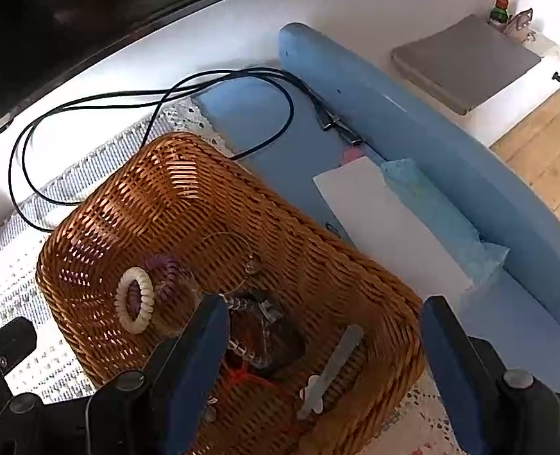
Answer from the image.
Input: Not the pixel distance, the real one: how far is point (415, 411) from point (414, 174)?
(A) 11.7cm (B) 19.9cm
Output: B
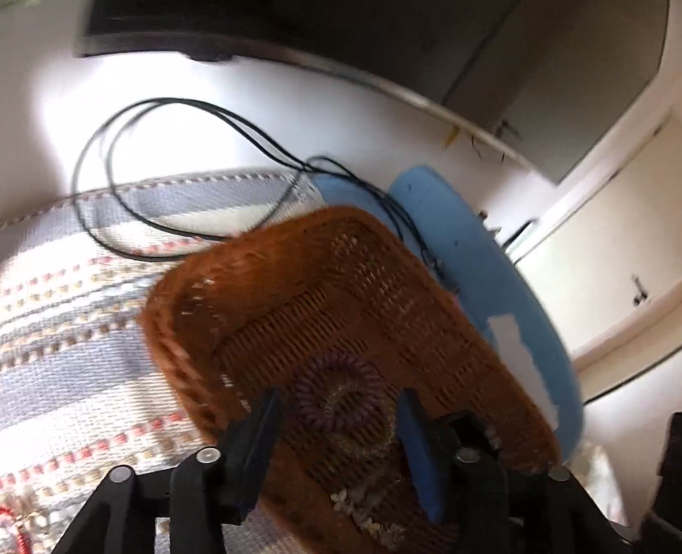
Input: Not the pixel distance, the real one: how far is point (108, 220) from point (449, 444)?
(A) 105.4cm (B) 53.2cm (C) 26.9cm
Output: C
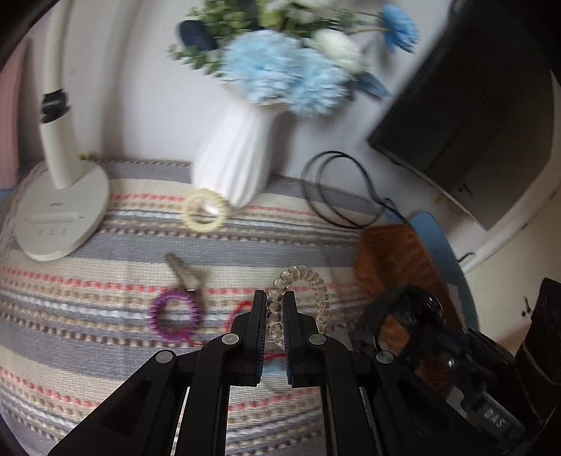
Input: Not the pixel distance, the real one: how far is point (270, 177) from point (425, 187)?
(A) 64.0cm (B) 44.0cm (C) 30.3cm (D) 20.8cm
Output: B
